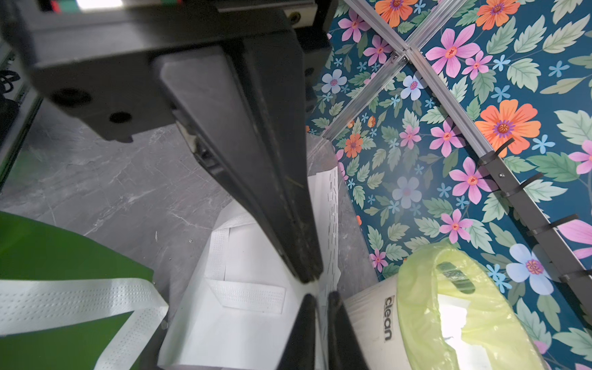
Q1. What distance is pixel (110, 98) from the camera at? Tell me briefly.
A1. About 72 mm from the camera.

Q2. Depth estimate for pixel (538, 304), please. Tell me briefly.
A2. I'd estimate 393 mm.

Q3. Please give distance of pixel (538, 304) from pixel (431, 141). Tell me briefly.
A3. 386 mm

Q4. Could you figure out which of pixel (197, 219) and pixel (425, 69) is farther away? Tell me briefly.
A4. Pixel (425, 69), by depth.

